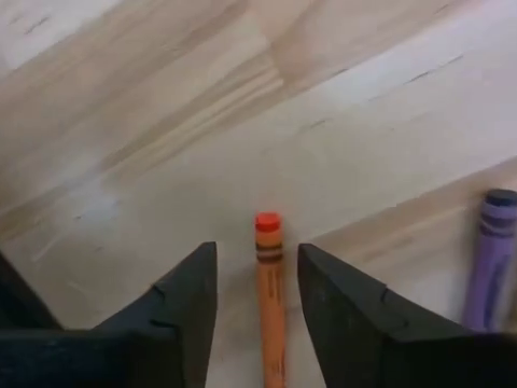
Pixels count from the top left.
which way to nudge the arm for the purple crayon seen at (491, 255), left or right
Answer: That's right.
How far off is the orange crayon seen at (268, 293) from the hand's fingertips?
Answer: About 1.4 centimeters.
